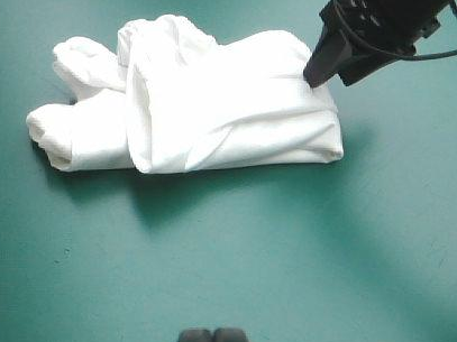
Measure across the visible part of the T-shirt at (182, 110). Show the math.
Real size ≈ 14.6 cm
Edge pixels: (176, 16), (187, 172)
Size in the image = √((187 − 176)² + (172 − 16)²) = 156 px
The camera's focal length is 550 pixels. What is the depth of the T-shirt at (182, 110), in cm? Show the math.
Depth = focal length × real size ÷ size in the image = 550 × 14.6 ÷ 156 = 51.5 cm
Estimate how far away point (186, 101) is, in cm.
48.3
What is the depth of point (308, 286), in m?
0.468
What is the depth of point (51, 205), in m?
0.485
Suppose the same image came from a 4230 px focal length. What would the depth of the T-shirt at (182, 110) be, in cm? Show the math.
Depth = focal length × real size ÷ size in the image = 4230 × 14.6 ÷ 156 = 395.9 cm
